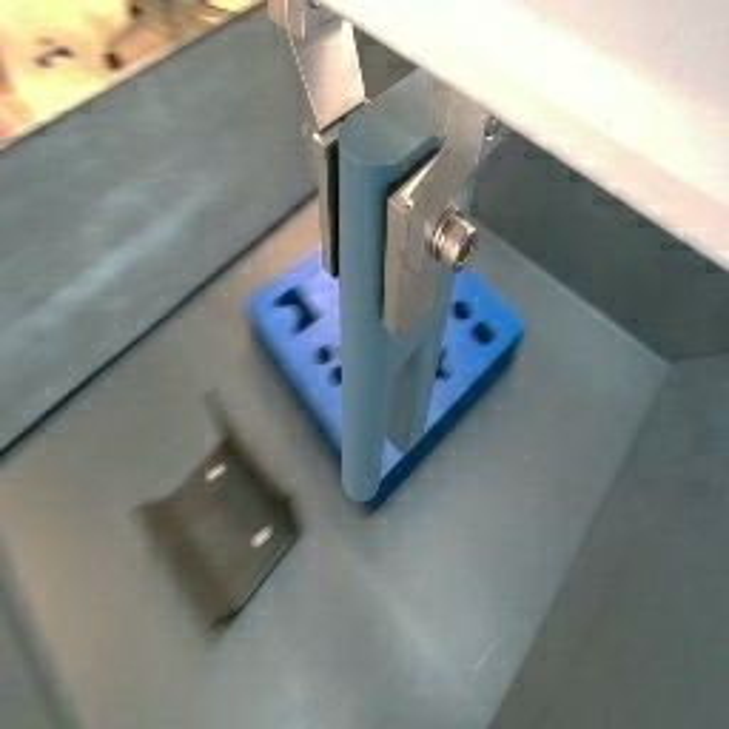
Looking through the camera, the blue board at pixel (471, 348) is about 48.2 cm away.
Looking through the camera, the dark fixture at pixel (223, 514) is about 44.8 cm away.
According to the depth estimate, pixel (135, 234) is 55.2 cm from the camera.
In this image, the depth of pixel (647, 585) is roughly 36.2 cm.
